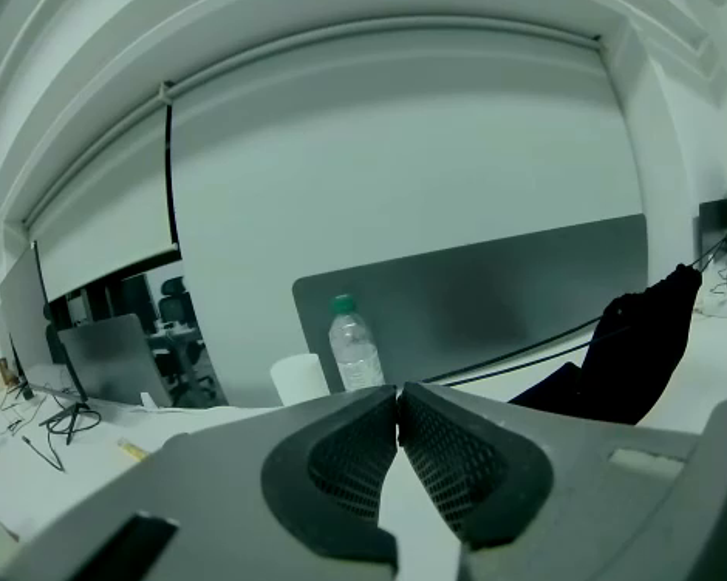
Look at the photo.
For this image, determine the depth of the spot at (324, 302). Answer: 38.5cm
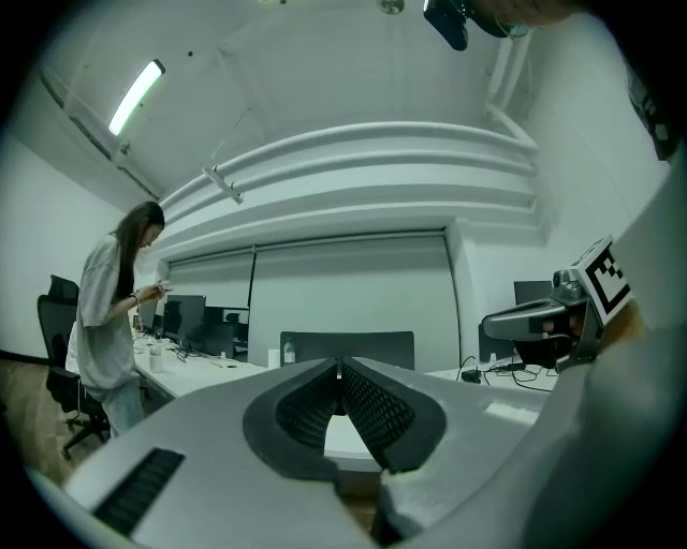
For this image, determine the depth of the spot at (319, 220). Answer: 121.7cm
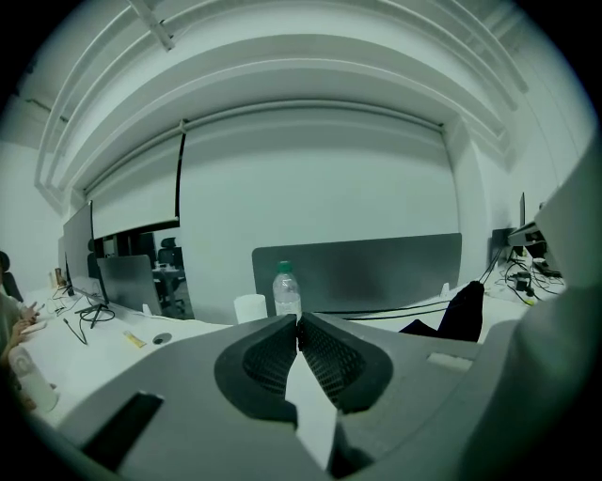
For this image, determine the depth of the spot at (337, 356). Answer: 6.6cm
